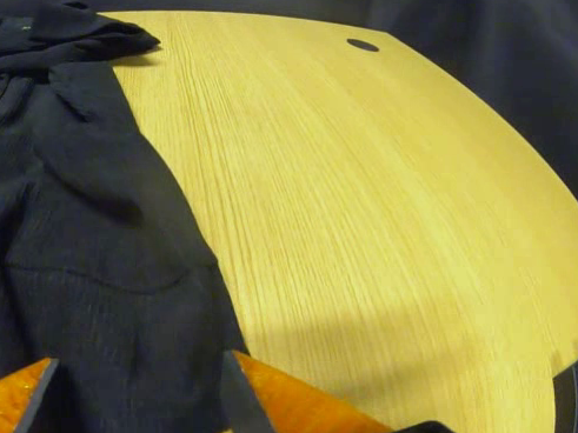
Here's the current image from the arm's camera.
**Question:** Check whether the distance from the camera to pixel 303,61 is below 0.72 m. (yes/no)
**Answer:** yes

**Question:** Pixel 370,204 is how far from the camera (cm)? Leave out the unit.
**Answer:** 24.5

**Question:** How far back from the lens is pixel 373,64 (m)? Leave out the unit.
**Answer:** 0.498

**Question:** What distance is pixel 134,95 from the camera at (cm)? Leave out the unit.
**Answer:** 29.1

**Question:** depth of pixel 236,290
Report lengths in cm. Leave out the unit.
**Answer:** 17.0

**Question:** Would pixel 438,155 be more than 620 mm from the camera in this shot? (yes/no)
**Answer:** no

